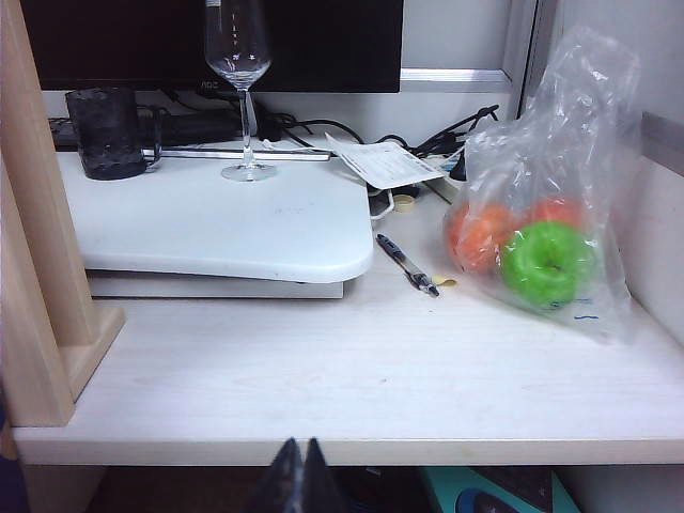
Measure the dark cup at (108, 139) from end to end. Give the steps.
Real span ≈ 10.8 cm
Edges: (98, 88), (116, 178)
Apparent span = √((116 − 98)² + (178 − 88)²) = 92 px
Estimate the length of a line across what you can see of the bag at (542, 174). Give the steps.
Real span ≈ 22.1 cm
Edges: (534, 311), (549, 62)
Apparent span = √((549 − 534)² + (311 − 62)²) = 249 px
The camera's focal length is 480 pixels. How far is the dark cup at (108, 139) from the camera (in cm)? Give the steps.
Distance from the camera = focal length × real span / apparent span = 480 × 10.8 / 92 = 56.3 cm
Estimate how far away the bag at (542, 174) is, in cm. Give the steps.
Distance from the camera = focal length × real span / apparent span = 480 × 22.1 / 249 = 42.6 cm
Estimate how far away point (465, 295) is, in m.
0.49
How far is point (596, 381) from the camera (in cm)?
38.3
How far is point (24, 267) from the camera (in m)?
0.29
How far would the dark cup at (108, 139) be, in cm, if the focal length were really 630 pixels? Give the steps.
Distance from the camera = focal length × real span / apparent span = 630 × 10.8 / 92 = 74.0 cm
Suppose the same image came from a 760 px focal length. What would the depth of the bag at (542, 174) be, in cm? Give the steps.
Distance from the camera = focal length × real span / apparent span = 760 × 22.1 / 249 = 67.5 cm
